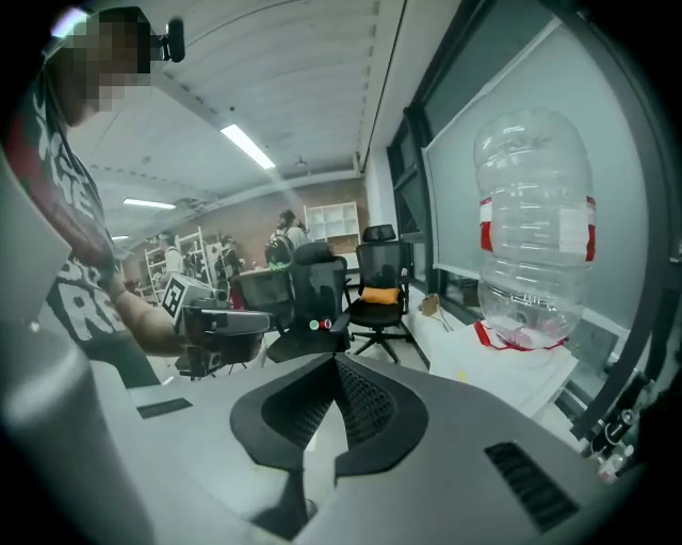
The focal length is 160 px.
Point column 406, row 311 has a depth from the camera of 53.7 in.
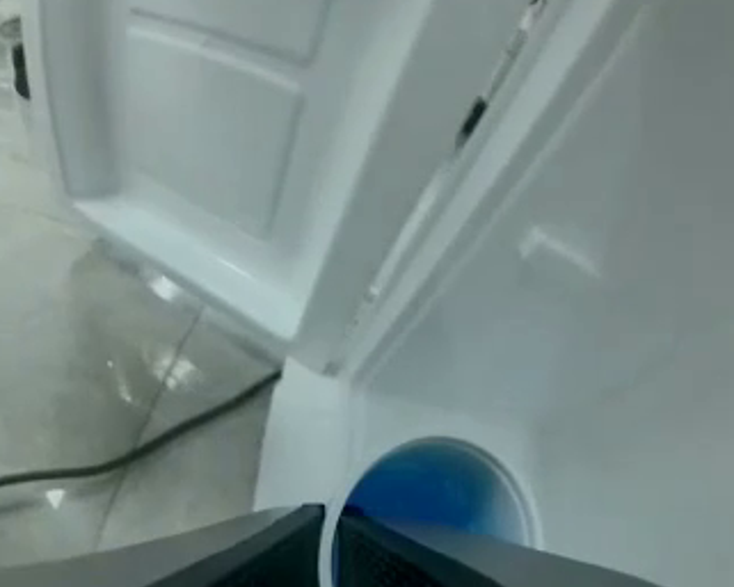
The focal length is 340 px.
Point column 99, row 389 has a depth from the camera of 9.1 in.
